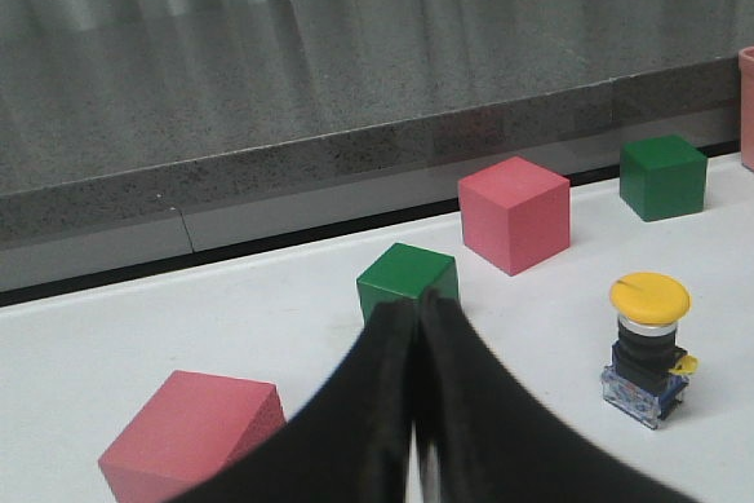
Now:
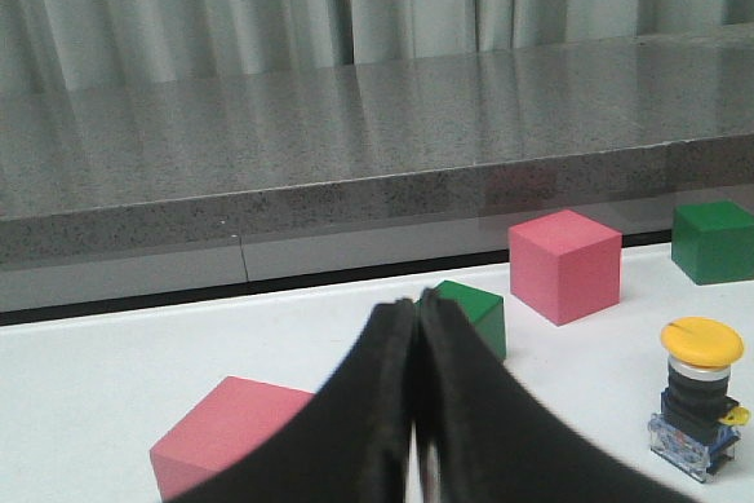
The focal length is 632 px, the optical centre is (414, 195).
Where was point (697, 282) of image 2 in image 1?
[645, 219]
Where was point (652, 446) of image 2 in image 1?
[605, 396]
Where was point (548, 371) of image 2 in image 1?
[503, 325]
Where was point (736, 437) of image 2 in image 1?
[685, 383]
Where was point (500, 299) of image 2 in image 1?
[452, 259]
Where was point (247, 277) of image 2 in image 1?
[190, 248]
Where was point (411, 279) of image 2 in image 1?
[361, 237]
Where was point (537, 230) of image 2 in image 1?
[486, 182]
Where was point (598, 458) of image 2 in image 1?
on the gripper
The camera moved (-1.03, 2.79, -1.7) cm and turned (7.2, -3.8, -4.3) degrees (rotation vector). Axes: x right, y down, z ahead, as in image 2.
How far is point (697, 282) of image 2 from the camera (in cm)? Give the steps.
Match in image 1: (645, 219)
Lens distortion: small
Corrected for the turn = (645, 219) rotated by (-7.2, 3.8, 4.3) degrees = (692, 321)
Parallax in y = 321 - 282 = 39 px
Pixels from centre = 321 - 195 = 126 px
Depth = (focal length · move down - pixels from centre · move ahead) / parallax = (632 · 2.79 - 126 · (-1.7)) / 39 = (1763.28 - (-214.2)) / 39 = 1977.48 / 39 = 50.7 cm
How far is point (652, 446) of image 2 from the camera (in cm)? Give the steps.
Match in image 1: (605, 396)
Lens distortion: small
Corrected for the turn = (605, 396) rotated by (-7.2, 3.8, 4.3) degrees = (643, 510)
Parallax in y = 510 - 446 = 64 px
Pixels from centre = 510 - 195 = 315 px
Depth = (focal length · move down - pixels from centre · move ahead) / parallax = (632 · 2.79 - 315 · (-1.7)) / 64 = (1763.28 - (-535.5)) / 64 = 2298.78 / 64 = 35.9 cm
